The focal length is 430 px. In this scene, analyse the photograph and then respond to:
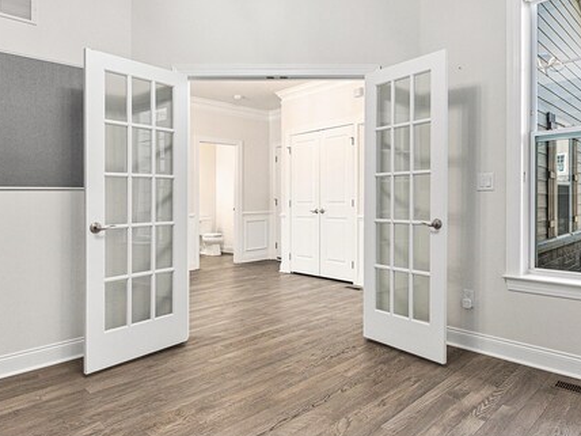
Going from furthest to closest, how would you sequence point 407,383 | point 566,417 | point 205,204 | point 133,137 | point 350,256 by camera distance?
1. point 205,204
2. point 350,256
3. point 133,137
4. point 407,383
5. point 566,417

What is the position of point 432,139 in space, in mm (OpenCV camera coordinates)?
(946, -523, 2771)

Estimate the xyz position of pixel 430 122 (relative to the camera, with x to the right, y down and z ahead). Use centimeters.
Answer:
(95, -64, 279)

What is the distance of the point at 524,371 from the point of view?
262cm

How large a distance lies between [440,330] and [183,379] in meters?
1.63

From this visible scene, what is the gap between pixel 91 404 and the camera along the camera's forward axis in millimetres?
2443

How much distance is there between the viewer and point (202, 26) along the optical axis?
11.0 feet

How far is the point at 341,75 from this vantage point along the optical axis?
3.30 meters

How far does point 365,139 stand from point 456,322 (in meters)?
1.54

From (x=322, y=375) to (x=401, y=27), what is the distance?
261cm

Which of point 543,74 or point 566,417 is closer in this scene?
point 566,417

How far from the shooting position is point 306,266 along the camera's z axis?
628cm

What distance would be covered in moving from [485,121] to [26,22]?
311 centimetres

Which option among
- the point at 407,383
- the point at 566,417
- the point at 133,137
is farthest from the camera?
the point at 133,137

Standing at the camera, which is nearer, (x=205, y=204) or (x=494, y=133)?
(x=494, y=133)

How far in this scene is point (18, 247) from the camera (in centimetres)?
291

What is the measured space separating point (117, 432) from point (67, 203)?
1626 millimetres

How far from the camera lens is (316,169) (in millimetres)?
6130

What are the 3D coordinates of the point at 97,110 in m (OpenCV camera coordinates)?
(-1.21, -0.68, 2.82)

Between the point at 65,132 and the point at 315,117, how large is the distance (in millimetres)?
3625

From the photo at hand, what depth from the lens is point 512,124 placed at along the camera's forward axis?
2.72 metres

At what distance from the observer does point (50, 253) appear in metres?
3.04

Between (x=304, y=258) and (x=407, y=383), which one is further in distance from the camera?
(x=304, y=258)
